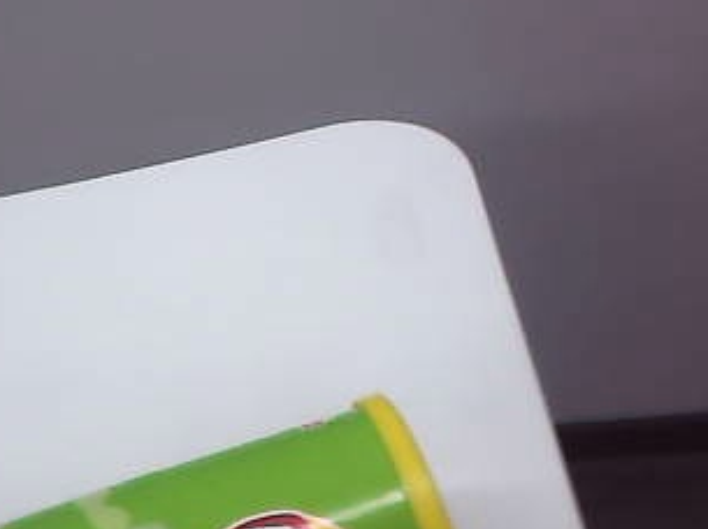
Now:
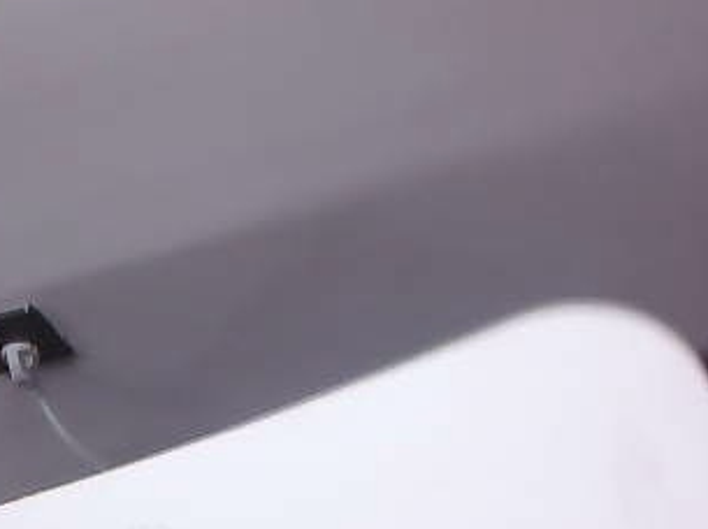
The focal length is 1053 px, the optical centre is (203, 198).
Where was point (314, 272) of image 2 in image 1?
hidden
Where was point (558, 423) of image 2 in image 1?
[343, 189]
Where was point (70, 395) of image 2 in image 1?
out of view
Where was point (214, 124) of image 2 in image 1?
[100, 61]
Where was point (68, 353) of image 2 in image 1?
out of view
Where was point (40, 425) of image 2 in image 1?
out of view
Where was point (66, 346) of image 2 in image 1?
out of view
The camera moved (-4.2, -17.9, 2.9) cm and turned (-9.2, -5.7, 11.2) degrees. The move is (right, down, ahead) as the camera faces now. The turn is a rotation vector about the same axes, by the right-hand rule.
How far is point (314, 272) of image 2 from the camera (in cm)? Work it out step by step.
Same point in image 1: hidden, so can't triangulate
Depth ≈ 92.7 cm
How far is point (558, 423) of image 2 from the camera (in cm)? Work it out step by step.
Same point in image 1: (343, 189)
Lens distortion: small
With the camera's turn undone = (343, 189) rotated by (9.2, 5.7, -11.2) degrees = (433, -21)
Disparity in y = -21 − 423 = -444 px
Pixels from centre = -21 − 198 = -219 px
Depth = (focal length × move down − pixels from centre × move ahead) ÷ disparity = (1053 × (-17.9) − (-219) × 2.9) ÷ (-444) = (-18848.7 − (-635.1)) ÷ (-444) = -18213.6 ÷ (-444) = 41.0 cm
